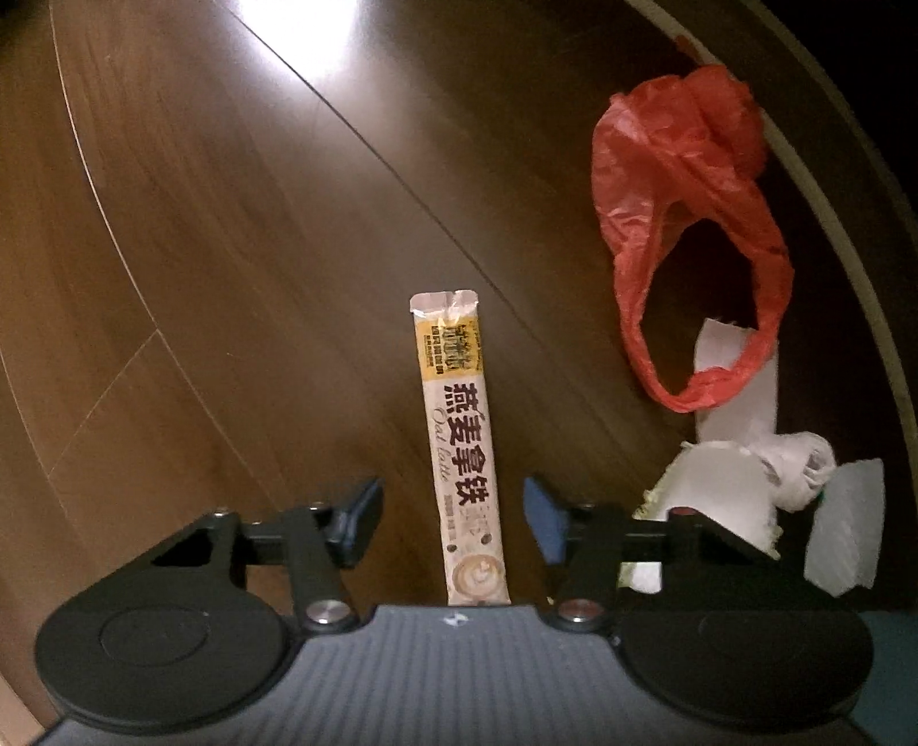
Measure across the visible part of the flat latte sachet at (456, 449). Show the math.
Physical size: about 2.5 cm
Opposite edges: (431, 452), (492, 446)
Size in pixels = sqrt((492 - 431)^2 + (452 - 446)^2) = 61 px
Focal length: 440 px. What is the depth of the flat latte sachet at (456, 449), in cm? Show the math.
Distance = focal length * physical size / size in pixels = 440 * 2.5 / 61 = 18.0 cm
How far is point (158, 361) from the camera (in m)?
0.187
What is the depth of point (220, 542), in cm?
8.0
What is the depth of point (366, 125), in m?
0.198
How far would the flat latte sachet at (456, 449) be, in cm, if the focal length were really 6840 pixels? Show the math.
Distance = focal length * physical size / size in pixels = 6840 * 2.5 / 61 = 280.3 cm
